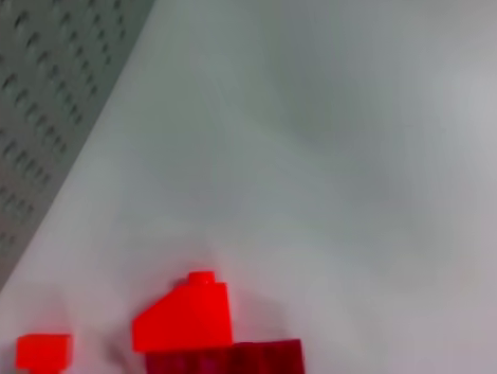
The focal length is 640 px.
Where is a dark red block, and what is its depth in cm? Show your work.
Location: (273, 358)
Opposite edges: (146, 358), (302, 358)
Apparent span = 302 - 146 = 156 px
Physical span ≈ 4.9 cm
Depth = focal length * physical span / apparent span = 640 * 4.9 / 156 = 20.1 cm
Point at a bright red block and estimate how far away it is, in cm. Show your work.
Location: (190, 318)
Opposite edges: (140, 315), (229, 307)
Apparent span = sqrt((229 - 140)^2 + (315 - 307)^2) = 89 px
Physical span ≈ 2.8 cm
Depth = focal length * physical span / apparent span = 640 * 2.8 / 89 = 20.1 cm
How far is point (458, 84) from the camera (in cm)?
23.6
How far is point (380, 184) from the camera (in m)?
0.226
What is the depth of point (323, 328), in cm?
21.3
